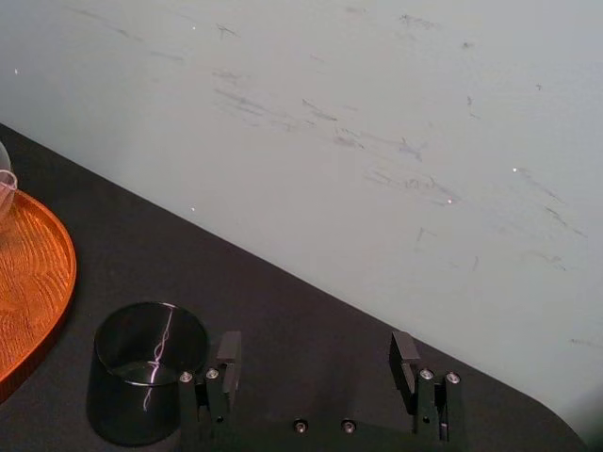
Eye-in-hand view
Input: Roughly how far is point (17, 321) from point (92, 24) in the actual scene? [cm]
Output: 34.0
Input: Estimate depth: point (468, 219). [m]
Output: 0.378
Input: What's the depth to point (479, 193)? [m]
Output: 0.365
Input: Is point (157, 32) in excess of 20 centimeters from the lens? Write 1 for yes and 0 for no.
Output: 1
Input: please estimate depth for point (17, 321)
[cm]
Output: 26.1
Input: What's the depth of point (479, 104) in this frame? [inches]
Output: 13.3
